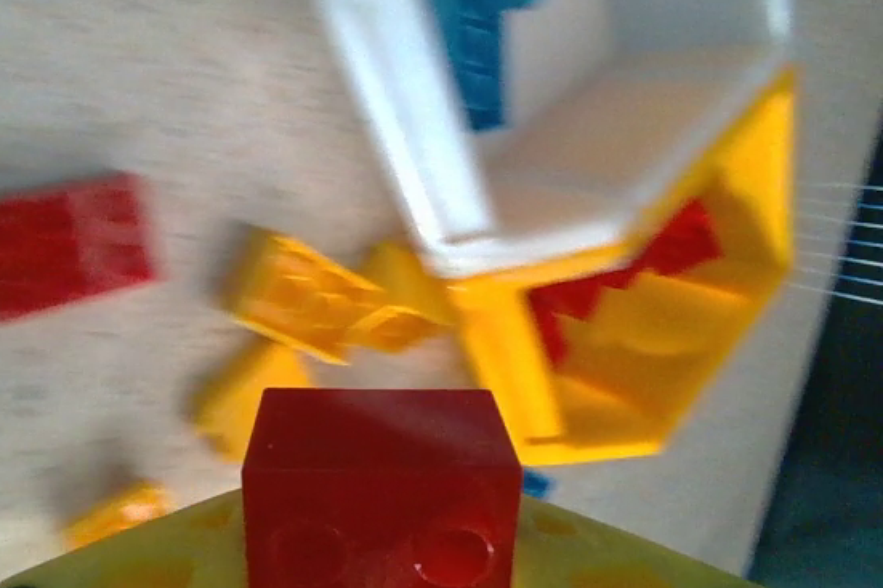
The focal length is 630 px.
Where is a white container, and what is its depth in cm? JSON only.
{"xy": [656, 34], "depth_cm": 29.7}
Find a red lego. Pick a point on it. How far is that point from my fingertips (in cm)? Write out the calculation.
Where the fingertips would meet: pixel (378, 526), depth ≈ 9.3 cm
Red lego: pixel (382, 494), depth ≈ 6.7 cm
Forward = object depth - fingertip depth = 6.7 - 9.3 = -2.6 cm
Right of the fingertips ≈ 0.0 cm
Down from the fingertips ≈ -1.3 cm
Distance = √(forward² + right² + down²) = √((-2.6)² + 0.0² + (-1.3)²) = 2.9 cm
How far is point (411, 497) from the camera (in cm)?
6.8
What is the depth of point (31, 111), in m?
0.171
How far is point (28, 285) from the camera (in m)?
0.164
